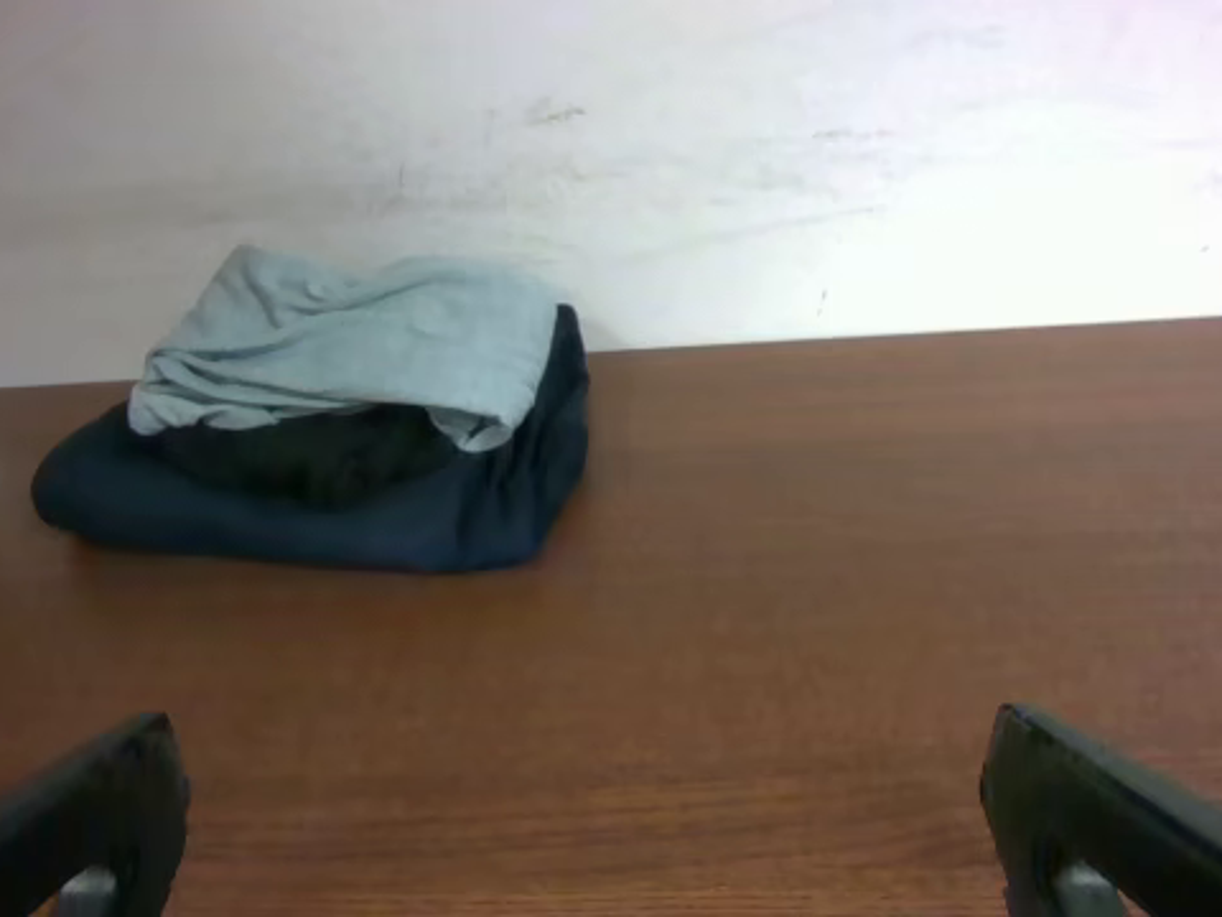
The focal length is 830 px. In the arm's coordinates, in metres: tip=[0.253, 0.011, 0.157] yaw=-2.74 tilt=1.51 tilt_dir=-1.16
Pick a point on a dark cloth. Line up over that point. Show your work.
Dark cloth: at (324, 459)
Going straight down, the gripper lands: below the picture
Gap right in the picture ≈ -0.140 m
Gap up in the picture ≈ 0.287 m
Picture right, in the arm's axes = (cos(yaw), sin(yaw)) = (cos(-2.74), sin(-2.74)) = (-0.920, -0.391)
Picture up, in the arm's axes = (-sin(yaw), cos(yaw)) = (0.391, -0.920)
Move = gap right · picture right + gap up · picture up = -0.140 · (-0.920, -0.391) + 0.287 · (0.391, -0.920) = (0.241, -0.209) m
Goal = tip + move = (0.253, 0.011) + (0.241, -0.209) = (0.494, -0.198) m
Length of the move = √(0.241² + (-0.209)²) = 0.319 m
Lined up to begin with (within 0.02 m)? 0.319 ≥ 0.02, so no
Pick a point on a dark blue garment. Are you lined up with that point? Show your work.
Dark blue garment: at (462, 520)
Going straight down, the gripper lands: below the picture
Gap right in the picture ≈ -0.072 m
Gap up in the picture ≈ 0.262 m
Picture right, in the arm's axes = (cos(yaw), sin(yaw)) = (cos(-2.74), sin(-2.74)) = (-0.920, -0.391)
Picture up, in the arm's axes = (-sin(yaw), cos(yaw)) = (0.391, -0.920)
Move = gap right · picture right + gap up · picture up = -0.072 · (-0.920, -0.391) + 0.262 · (0.391, -0.920) = (0.169, -0.213) m
Goal = tip + move = (0.253, 0.011) + (0.169, -0.213) = (0.422, -0.202) m
Length of the move = √(0.169² + (-0.213)²) = 0.272 m
Lined up (within 0.02 m)? 0.272 ≥ 0.02, so no
